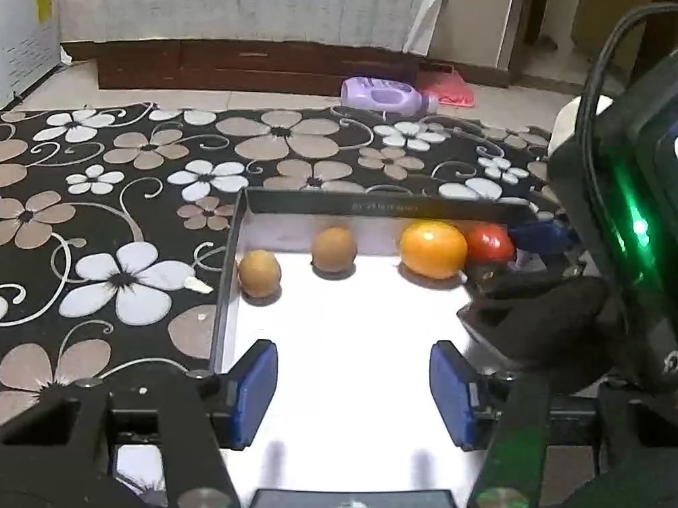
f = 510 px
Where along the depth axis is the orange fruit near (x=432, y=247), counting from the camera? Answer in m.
approximately 0.269 metres
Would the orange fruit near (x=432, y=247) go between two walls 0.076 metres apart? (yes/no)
yes
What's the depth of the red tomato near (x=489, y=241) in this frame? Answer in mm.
approximately 278 millimetres
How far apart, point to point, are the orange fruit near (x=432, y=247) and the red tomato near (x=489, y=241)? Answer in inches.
approximately 1.4 inches
